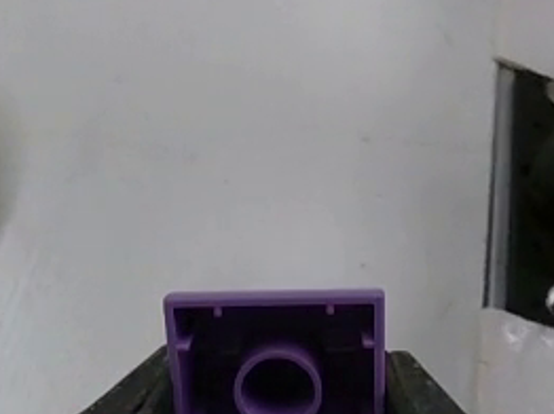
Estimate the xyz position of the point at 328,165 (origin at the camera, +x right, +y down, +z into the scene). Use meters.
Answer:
(0.031, -0.024, 0.487)

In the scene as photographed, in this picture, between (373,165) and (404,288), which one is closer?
(404,288)

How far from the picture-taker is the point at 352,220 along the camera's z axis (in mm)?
470

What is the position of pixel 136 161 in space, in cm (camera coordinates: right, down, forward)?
(-7.4, -2.4, 44.8)

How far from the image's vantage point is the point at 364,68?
543 millimetres

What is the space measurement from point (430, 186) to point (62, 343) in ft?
0.786

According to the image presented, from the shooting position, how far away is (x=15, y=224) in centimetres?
40.6

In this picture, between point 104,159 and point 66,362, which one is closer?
point 66,362

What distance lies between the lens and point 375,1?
584 millimetres

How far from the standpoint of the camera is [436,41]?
581 millimetres

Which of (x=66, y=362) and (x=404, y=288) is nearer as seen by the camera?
(x=66, y=362)

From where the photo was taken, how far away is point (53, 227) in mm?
412

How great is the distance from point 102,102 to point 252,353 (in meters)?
0.360

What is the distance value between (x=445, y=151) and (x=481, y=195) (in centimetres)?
3.7

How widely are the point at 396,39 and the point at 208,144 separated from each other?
0.573 ft

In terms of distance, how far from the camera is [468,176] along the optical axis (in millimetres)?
518

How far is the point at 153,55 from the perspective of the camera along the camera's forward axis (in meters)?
0.494

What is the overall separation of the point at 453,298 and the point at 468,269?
2.5cm

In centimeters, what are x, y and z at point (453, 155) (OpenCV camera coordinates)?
(11.2, -3.2, 52.5)

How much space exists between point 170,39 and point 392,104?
0.144 meters

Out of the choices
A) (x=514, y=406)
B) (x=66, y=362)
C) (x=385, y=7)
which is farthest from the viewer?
(x=385, y=7)

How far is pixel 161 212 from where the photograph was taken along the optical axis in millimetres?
435

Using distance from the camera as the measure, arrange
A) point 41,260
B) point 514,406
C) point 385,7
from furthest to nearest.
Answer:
1. point 385,7
2. point 514,406
3. point 41,260
